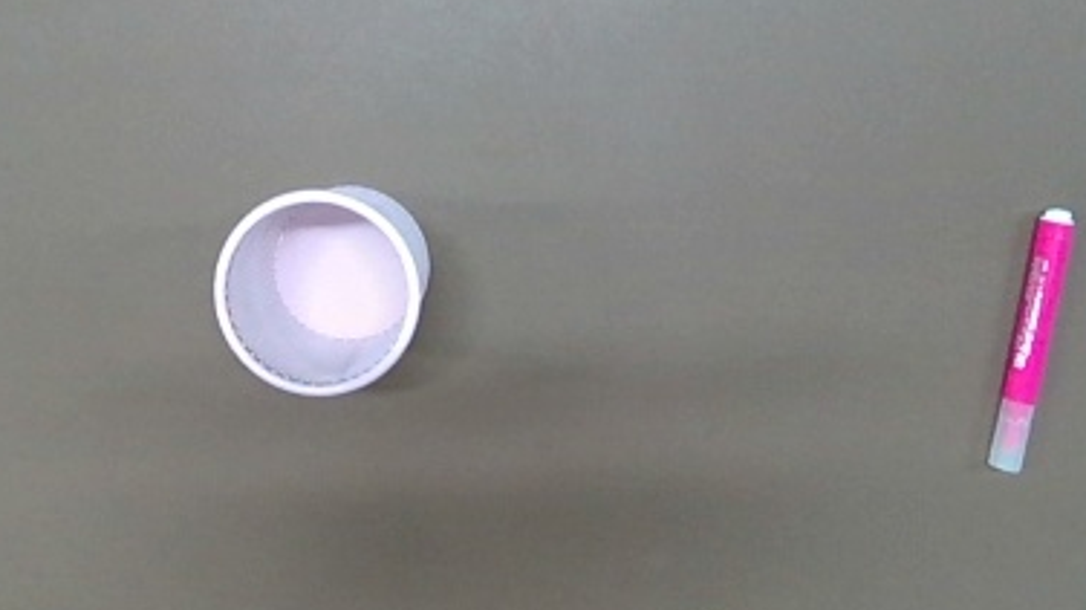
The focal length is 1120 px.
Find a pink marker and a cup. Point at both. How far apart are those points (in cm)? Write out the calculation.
Pink marker: pixel (1052, 241), depth ≈ 54.1 cm
Cup: pixel (322, 273), depth ≈ 57.3 cm
Offset in the image plane ≈ 35.8 cm
Depth offset = 57.3 - 54.1 = 3.2 cm
Total distance = sqrt(offset in the image plane^2 + depth offset^2) = sqrt(35.8^2 + 3.2^2) = 35.9 cm
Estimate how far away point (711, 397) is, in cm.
56.9
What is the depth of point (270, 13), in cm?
56.4
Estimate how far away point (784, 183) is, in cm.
55.4
